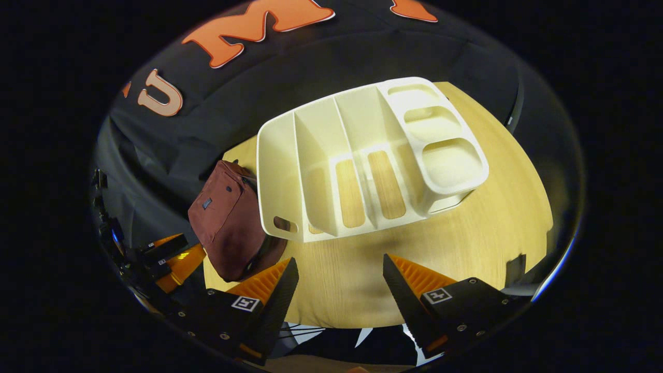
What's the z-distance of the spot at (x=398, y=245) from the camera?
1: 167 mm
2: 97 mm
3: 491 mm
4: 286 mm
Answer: 4: 286 mm
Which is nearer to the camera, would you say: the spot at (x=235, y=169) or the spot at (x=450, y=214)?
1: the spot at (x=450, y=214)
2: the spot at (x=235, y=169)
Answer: 1: the spot at (x=450, y=214)
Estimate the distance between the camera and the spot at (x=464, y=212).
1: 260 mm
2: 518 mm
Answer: 1: 260 mm
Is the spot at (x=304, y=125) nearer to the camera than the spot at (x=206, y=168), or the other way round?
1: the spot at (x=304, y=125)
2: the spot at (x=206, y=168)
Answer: 1: the spot at (x=304, y=125)
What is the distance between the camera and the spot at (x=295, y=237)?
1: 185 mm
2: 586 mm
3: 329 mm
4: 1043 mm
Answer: 3: 329 mm
